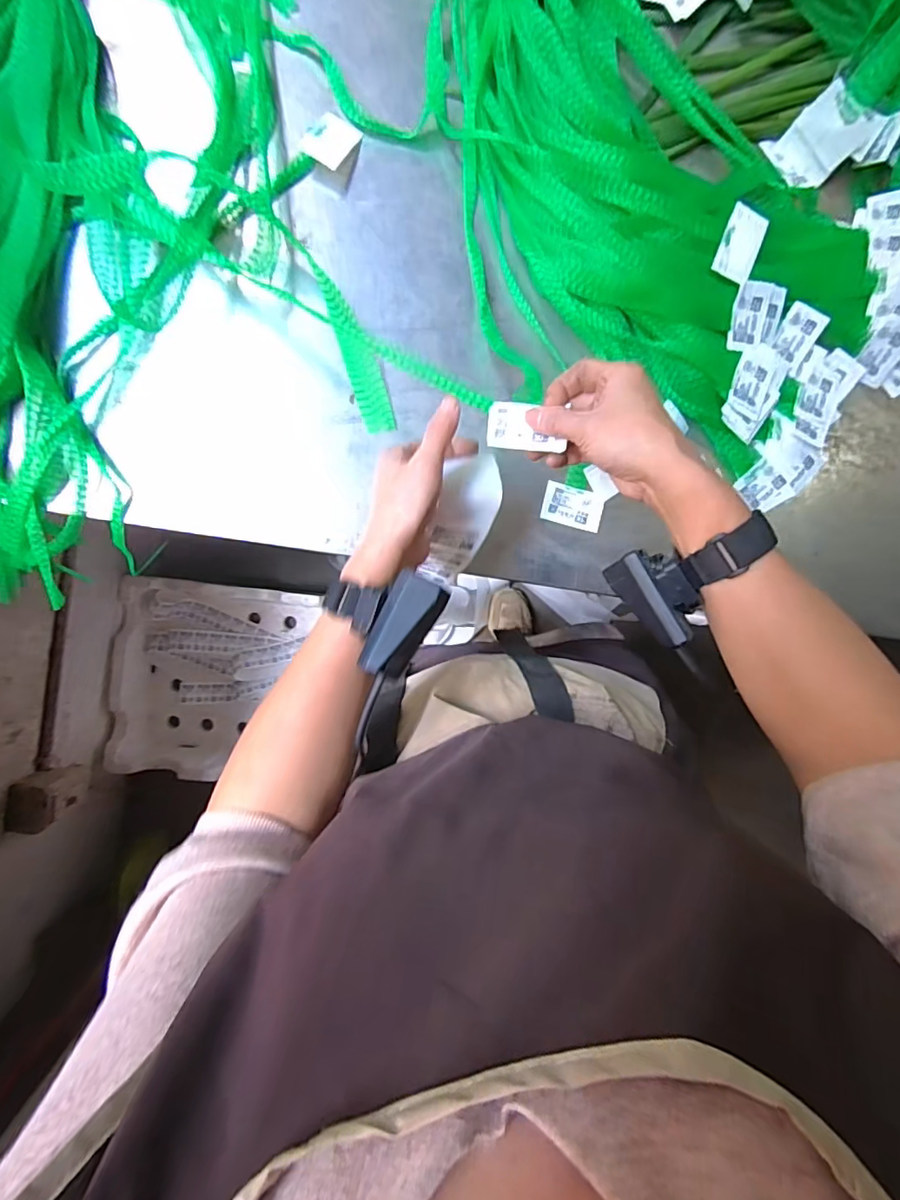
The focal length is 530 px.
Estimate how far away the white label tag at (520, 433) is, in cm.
39.8
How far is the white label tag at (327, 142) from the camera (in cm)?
49.7
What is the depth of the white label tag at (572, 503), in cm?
52.7
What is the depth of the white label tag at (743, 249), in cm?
48.4
